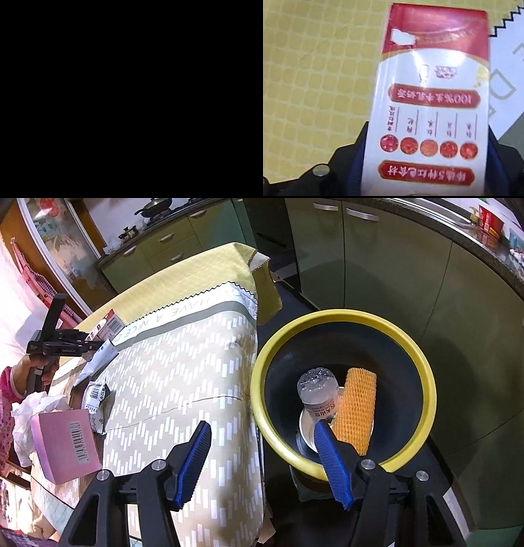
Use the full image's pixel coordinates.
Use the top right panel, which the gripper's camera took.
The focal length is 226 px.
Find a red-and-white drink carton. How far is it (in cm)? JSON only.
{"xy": [431, 110], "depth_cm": 9.6}
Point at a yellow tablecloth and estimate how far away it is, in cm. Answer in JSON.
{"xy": [280, 36], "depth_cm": 13.5}
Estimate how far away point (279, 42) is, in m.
0.134
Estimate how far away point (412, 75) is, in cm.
10.1
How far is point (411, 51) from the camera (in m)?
0.105
